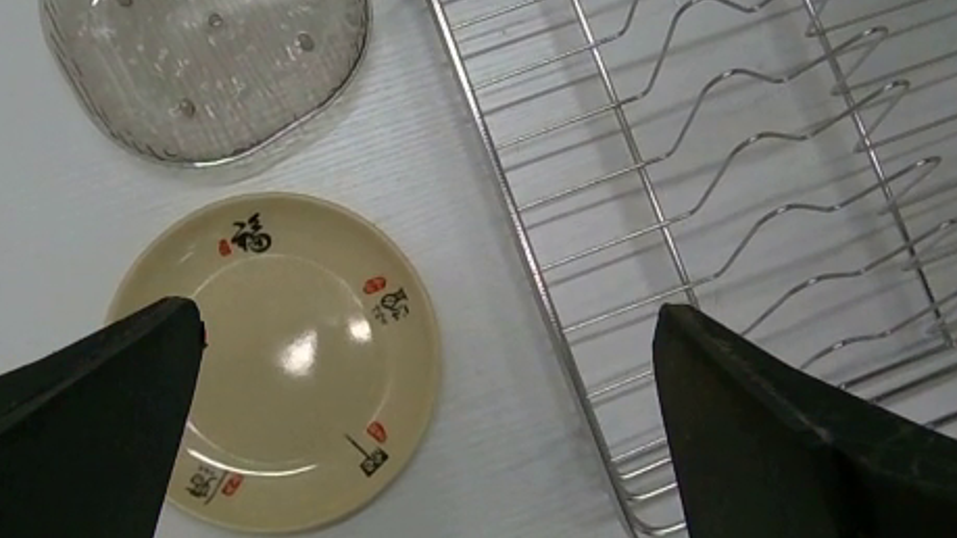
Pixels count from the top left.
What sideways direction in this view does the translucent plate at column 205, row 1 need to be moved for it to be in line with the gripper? right
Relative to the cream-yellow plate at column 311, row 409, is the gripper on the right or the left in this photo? right
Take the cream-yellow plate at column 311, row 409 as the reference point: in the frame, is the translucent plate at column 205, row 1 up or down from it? up
